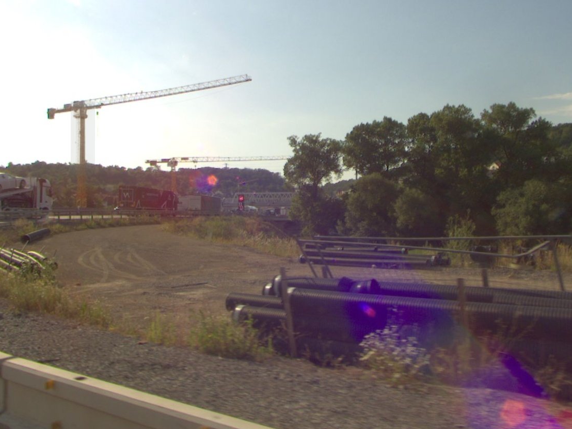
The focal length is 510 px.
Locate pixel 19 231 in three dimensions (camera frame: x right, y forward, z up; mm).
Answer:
(-16551, 31169, -1009)

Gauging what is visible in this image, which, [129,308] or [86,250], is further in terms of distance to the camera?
[86,250]

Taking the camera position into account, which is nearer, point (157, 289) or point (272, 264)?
point (157, 289)

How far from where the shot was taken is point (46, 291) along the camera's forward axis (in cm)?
910

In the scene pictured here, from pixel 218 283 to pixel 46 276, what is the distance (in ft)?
21.8

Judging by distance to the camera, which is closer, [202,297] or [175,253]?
[202,297]

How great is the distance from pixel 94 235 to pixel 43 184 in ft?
61.1

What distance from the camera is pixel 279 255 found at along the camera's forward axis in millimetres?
27459

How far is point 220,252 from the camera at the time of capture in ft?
88.5

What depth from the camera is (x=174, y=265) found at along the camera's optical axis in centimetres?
2126

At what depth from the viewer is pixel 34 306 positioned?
9055 millimetres

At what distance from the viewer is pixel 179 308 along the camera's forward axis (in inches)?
448

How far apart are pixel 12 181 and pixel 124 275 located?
33.1 metres

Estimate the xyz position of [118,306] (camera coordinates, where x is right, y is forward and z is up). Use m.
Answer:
(-3.86, 11.64, -2.04)

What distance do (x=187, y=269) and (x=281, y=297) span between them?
44.1ft

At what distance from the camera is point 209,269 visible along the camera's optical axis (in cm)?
2077

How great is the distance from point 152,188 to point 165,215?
28.4 feet

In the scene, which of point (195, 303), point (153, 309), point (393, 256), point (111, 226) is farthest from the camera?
point (111, 226)

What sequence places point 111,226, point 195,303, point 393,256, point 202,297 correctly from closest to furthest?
point 195,303 < point 202,297 < point 393,256 < point 111,226

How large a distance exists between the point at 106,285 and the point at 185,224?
1679 inches

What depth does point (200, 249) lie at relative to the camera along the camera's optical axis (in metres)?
27.8

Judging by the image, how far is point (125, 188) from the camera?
6916 centimetres

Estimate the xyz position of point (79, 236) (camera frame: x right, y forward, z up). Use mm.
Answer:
(-13872, 33798, -1390)
